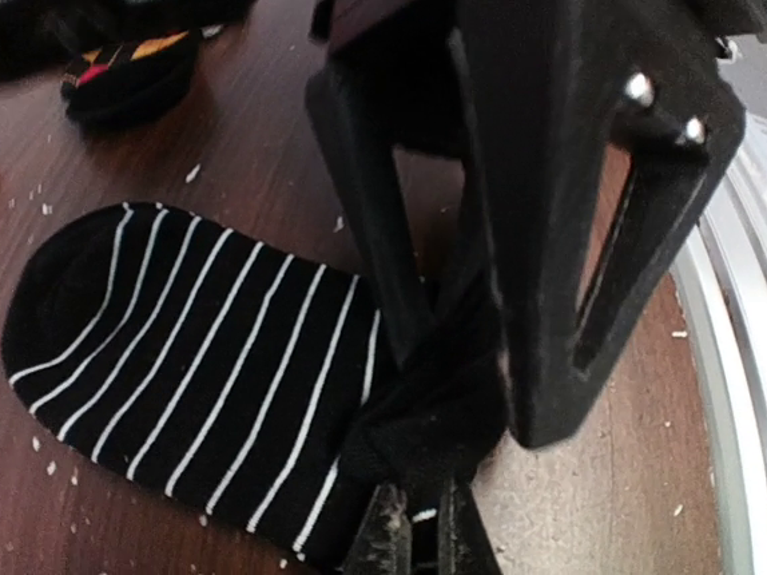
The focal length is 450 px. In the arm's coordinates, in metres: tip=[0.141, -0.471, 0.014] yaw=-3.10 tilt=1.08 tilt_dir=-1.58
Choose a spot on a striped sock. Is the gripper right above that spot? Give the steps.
Striped sock: at (207, 361)
Going straight down, the gripper lands at: (423, 496)
Error right in the image ≈ -0.058 m
Error up in the image ≈ 0.030 m
Image right, in the arm's axes = (cos(yaw), sin(yaw)) = (cos(-3.10), sin(-3.10)) = (-0.999, -0.042)
Image up, in the arm's axes = (-sin(yaw), cos(yaw)) = (0.042, -0.999)
Move = error right * image right + error up * image up = -0.058 * (-0.999, -0.042) + 0.030 * (0.042, -0.999) = (0.059, -0.028) m
Goal = tip + move = (0.141, -0.471) + (0.059, -0.028) = (0.200, -0.499) m
Distance to move = sqrt(0.059^2 + (-0.028)^2) = 0.065 m
Lined up (within 0.02 m)? 0.065 >= 0.02, so no
